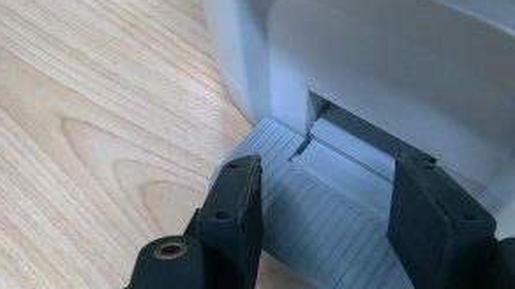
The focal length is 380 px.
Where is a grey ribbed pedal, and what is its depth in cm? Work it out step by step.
Position in the image: (325, 240)
Edge pixels: (282, 263), (346, 198)
Span in pixels = √((346 − 282)² + (263 − 198)²) = 91 px
Real span ≈ 2.8 cm
Distance from the camera = focal length × real span ÷ span in pixels = 380 × 2.8 ÷ 91 = 11.7 cm
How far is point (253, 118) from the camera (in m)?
0.133
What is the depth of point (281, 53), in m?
0.101
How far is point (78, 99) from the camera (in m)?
0.149
